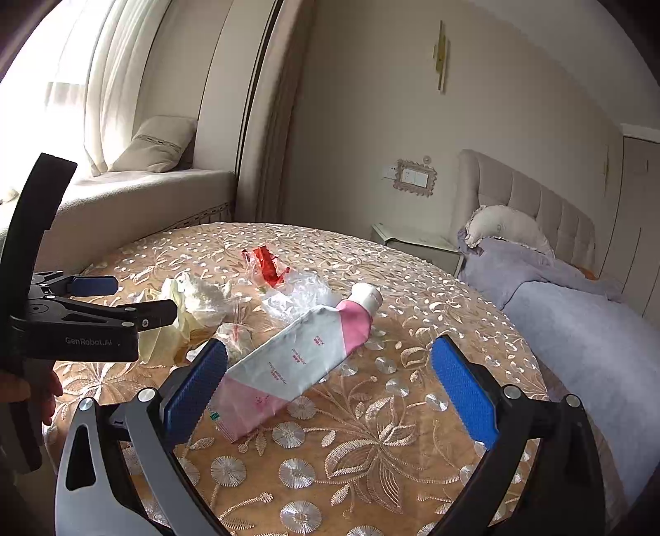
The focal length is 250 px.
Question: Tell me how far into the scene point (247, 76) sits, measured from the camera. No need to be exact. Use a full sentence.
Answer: From the lens, point (247, 76) is about 85 centimetres away.

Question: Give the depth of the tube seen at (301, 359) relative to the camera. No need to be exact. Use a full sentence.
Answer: Measured from the camera, the tube seen at (301, 359) is 18 centimetres away.

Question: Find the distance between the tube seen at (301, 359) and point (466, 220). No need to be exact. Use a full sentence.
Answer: A straight line from the tube seen at (301, 359) to point (466, 220) would be 149 centimetres long.

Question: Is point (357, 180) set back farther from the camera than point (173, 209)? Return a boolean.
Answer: True

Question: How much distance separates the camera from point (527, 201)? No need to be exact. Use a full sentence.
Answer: Point (527, 201) has a depth from the camera of 136 centimetres.

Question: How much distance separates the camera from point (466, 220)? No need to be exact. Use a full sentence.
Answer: The estimated depth of point (466, 220) from the camera is 135 centimetres.

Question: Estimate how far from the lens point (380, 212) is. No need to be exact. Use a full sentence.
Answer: The camera sees point (380, 212) at a depth of 153 centimetres.

